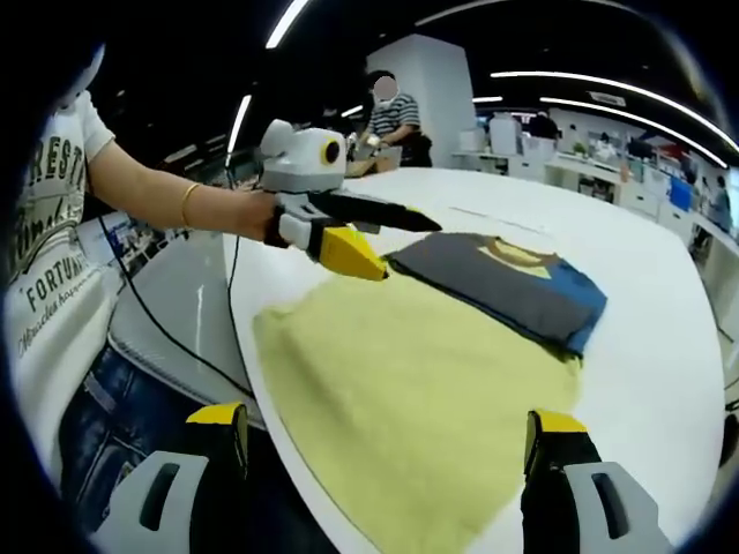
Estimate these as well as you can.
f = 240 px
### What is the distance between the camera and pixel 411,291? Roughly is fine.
333 millimeters

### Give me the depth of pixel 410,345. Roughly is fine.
254 millimeters

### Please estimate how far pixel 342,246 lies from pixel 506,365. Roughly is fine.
185 millimeters

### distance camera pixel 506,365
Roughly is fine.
210 millimeters

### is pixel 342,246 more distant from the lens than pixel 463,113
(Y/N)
N

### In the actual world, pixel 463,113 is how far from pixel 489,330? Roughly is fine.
3567 millimeters

